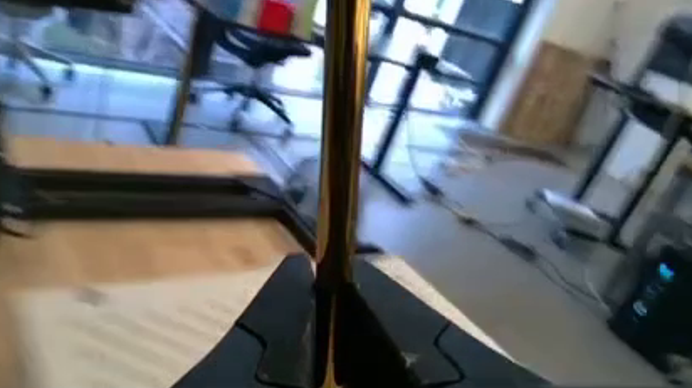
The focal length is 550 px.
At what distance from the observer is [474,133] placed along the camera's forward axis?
5.257 metres

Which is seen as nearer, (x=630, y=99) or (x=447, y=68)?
(x=447, y=68)

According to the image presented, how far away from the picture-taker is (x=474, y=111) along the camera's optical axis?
5531 mm

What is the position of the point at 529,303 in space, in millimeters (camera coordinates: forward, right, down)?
(2692, 853, 512)

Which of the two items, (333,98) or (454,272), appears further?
(454,272)

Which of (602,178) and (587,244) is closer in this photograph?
(587,244)

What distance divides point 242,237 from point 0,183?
0.256 meters

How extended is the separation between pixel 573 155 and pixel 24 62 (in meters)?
4.914

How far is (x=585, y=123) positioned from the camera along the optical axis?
19.041 feet

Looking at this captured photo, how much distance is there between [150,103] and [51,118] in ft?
2.259

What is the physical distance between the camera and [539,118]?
18.501 ft

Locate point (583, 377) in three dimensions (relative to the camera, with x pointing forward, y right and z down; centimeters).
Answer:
(229.4, 93.2, 72.6)

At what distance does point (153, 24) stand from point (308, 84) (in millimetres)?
1294

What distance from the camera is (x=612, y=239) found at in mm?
3411

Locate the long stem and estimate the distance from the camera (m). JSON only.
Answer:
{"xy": [345, 81], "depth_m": 0.077}

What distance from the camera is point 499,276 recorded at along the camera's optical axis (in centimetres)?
282.9

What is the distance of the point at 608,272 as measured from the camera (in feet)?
10.514

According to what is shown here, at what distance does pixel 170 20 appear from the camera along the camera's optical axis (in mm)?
3452
